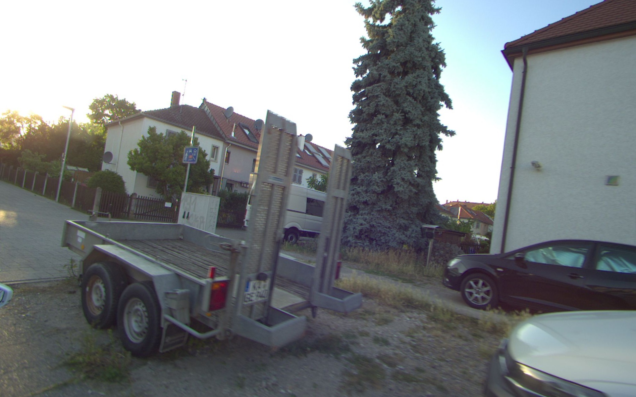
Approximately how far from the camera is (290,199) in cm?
305

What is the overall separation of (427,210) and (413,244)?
166cm

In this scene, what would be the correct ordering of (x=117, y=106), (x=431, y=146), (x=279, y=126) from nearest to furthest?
(x=279, y=126)
(x=431, y=146)
(x=117, y=106)

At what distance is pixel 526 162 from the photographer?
8.15 metres

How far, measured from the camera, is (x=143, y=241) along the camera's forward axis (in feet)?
17.0

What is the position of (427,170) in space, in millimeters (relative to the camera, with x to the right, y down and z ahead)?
(3637, -1186, 10988)

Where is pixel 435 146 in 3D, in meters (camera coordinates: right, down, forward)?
(4.20, -2.11, 11.82)

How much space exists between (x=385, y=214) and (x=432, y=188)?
2.16 meters

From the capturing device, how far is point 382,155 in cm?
1144

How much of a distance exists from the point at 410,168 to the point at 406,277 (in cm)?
365

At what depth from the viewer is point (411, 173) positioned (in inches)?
423

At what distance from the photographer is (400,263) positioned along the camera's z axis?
1003 cm

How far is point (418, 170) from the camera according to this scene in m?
11.2

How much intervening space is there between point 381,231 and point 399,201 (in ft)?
3.99

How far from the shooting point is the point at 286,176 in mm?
3001

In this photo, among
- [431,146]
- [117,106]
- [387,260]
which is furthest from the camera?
[117,106]

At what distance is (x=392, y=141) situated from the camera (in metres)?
10.8

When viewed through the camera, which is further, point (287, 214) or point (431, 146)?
point (431, 146)

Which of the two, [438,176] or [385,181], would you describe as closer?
[385,181]

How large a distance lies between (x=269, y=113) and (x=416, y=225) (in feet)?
29.8

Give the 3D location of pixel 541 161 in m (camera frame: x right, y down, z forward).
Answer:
(5.39, -1.07, 7.95)

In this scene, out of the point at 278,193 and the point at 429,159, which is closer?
the point at 278,193

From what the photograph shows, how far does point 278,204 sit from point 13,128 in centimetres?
3444
